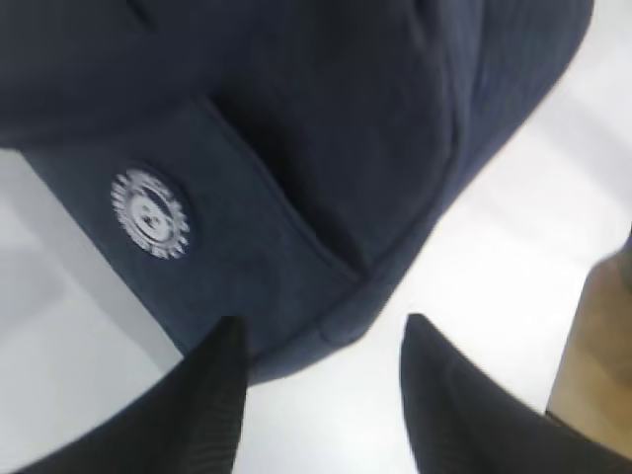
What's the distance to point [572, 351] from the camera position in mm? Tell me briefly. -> Close to 309 mm.
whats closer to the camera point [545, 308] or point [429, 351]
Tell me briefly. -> Point [429, 351] is closer.
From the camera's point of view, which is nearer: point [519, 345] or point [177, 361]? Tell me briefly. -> Point [177, 361] is nearer the lens.
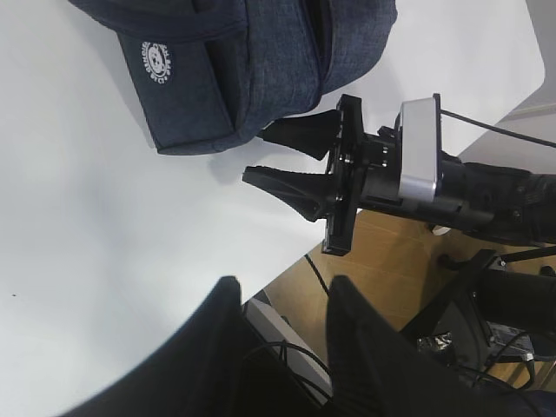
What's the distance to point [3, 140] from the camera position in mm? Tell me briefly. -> Close to 313 mm.
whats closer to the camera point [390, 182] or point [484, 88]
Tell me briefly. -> Point [390, 182] is closer.
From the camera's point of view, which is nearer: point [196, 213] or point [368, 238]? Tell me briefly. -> Point [196, 213] is nearer the lens.
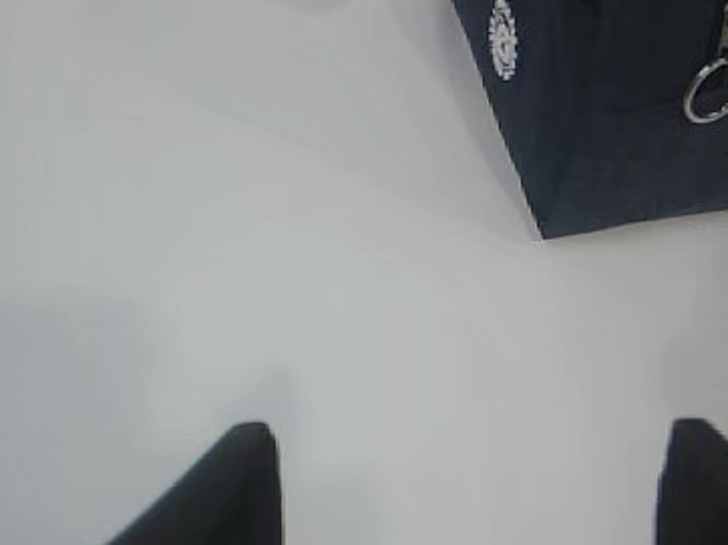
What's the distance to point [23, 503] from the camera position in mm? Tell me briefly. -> Close to 413 mm.
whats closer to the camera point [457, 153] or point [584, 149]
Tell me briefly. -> Point [584, 149] is closer.
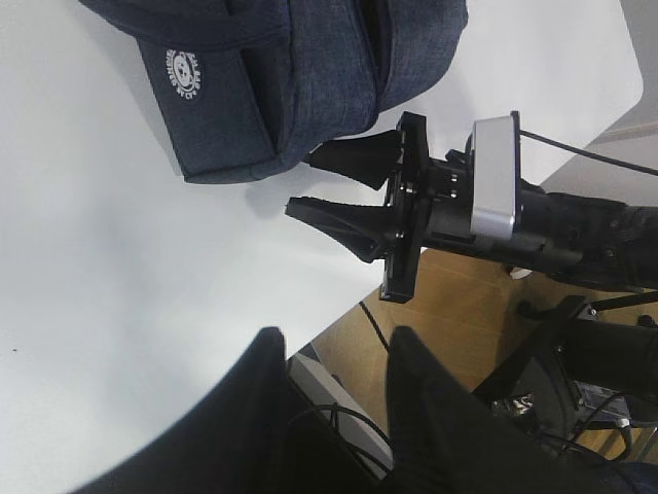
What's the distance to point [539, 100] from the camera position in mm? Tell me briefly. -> Close to 594 mm.
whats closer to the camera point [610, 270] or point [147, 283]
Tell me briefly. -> Point [610, 270] is closer.
